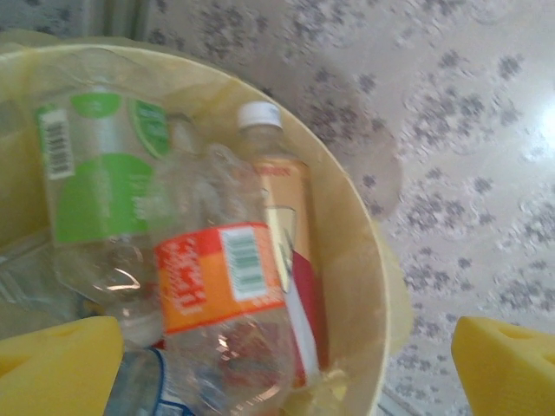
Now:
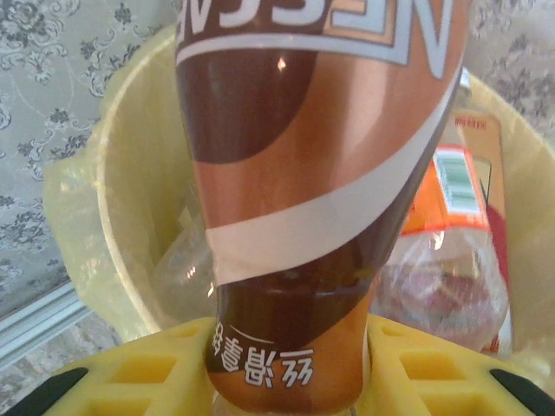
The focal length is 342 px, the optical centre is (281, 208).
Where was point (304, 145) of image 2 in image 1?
out of view
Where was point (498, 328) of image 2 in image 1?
[291, 387]
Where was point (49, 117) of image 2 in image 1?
out of view
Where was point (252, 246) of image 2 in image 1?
out of view
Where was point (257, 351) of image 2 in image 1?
out of view
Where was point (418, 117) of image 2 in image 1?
out of view
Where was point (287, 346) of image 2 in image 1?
out of view
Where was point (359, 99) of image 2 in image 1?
out of view
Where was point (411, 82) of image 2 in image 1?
out of view
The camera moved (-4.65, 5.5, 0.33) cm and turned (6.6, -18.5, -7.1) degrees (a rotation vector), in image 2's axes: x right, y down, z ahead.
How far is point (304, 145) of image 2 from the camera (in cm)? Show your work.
In image 1: out of view, so can't triangulate
Depth by eye ≈ 5.3 cm
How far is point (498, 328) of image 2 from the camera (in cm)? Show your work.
In image 1: (291, 387)
Lens distortion: small
Corrected for the turn = (291, 387) rotated by (-6.6, 18.5, 7.1) degrees = (383, 460)
Shift in y = 460 − 328 = 132 px
Pixels from centre = 460 − 208 = 252 px
Depth = (focal length × move down − pixels from centre × move ahead) / shift = (342 × 5.5 − 252 × 0.33) / 132 = (1881 − 83.16) / 132 = 1797.84 / 132 = 13.6 cm
